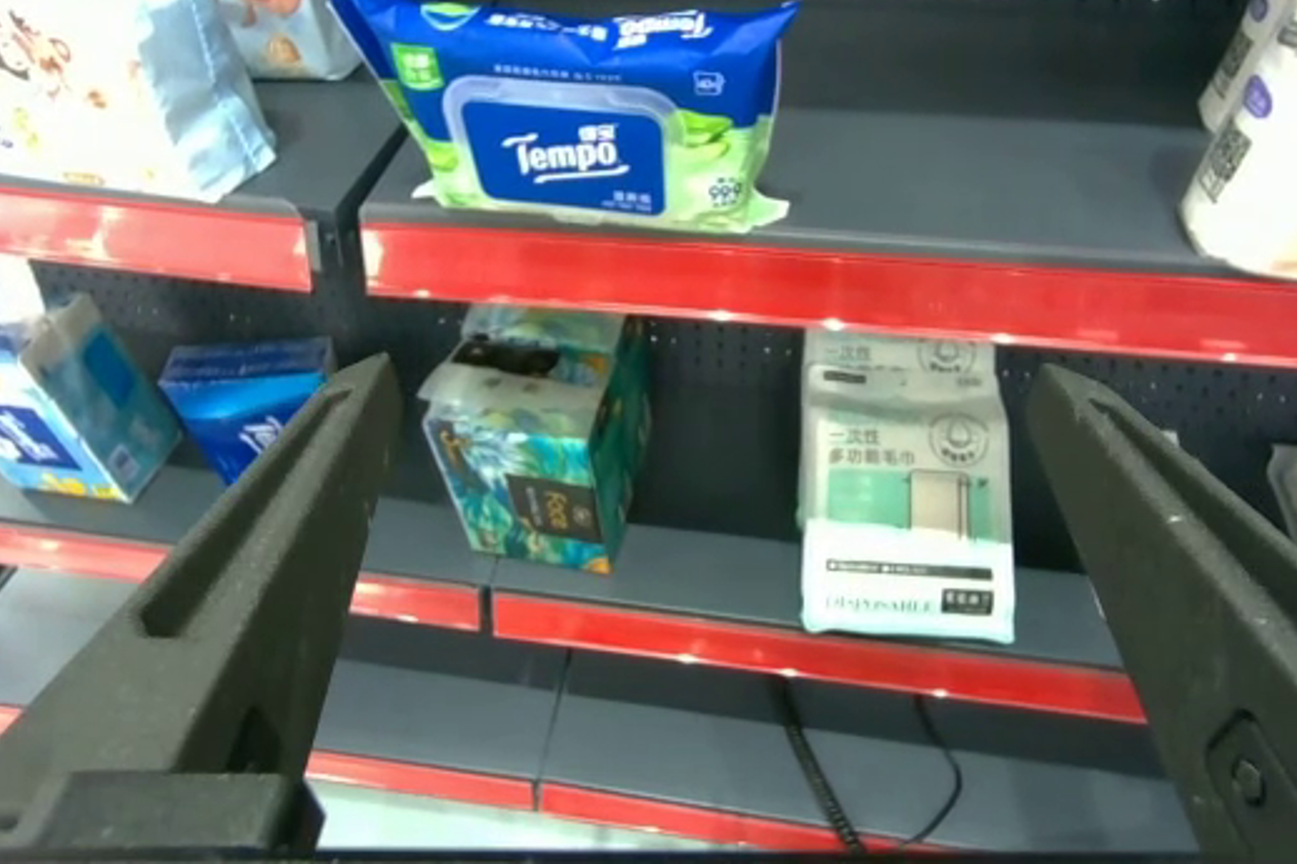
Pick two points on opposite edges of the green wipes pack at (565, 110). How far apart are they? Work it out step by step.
True size: about 17.5 cm
Edge pixels: (393, 105), (773, 118)
Apparent size = sqrt((773 - 393)^2 + (118 - 105)^2) = 380 px
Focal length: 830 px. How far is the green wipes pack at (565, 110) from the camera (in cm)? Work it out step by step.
Depth = focal length * true size / apparent size = 830 * 17.5 / 380 = 38.2 cm
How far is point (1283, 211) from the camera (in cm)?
35.9
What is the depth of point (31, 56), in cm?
38.4
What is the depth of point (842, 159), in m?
0.453
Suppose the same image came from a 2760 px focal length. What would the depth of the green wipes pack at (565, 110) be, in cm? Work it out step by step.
Depth = focal length * true size / apparent size = 2760 * 17.5 / 380 = 127.1 cm
